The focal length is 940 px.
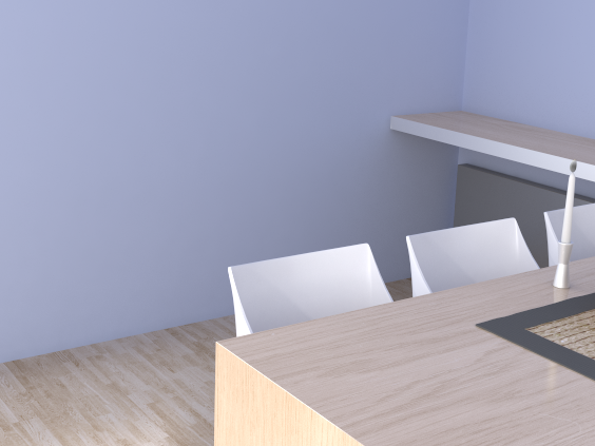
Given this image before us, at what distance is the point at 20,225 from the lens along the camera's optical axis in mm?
3537

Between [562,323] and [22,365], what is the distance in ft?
7.21

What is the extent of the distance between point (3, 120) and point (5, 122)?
0.01 meters

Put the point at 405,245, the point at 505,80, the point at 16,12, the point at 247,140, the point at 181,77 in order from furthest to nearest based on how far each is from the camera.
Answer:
1. the point at 405,245
2. the point at 505,80
3. the point at 247,140
4. the point at 181,77
5. the point at 16,12

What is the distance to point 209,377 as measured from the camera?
3555 millimetres

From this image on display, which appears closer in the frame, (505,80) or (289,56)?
(289,56)

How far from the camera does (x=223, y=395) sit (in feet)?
6.78

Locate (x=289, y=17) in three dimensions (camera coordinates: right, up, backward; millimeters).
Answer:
(-34, 878, -3959)

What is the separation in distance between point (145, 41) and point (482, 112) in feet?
5.78

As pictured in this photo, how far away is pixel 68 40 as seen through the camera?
11.3 feet

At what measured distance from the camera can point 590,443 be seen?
167 centimetres

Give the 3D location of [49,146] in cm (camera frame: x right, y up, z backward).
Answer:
(-92, 29, -352)

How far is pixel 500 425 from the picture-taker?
1.73 meters

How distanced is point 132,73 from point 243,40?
1.66ft

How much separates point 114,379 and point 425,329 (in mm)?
1703

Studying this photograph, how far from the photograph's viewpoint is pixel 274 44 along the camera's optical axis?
3.95m

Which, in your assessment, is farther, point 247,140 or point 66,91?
point 247,140

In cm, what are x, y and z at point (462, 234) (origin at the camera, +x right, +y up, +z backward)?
(50, -4, -282)

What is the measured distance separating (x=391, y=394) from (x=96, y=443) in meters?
1.53

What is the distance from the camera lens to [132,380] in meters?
3.52

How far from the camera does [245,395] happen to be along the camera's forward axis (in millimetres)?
1983

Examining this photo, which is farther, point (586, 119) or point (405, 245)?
point (405, 245)

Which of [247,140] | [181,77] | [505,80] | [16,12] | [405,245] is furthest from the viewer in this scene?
[405,245]
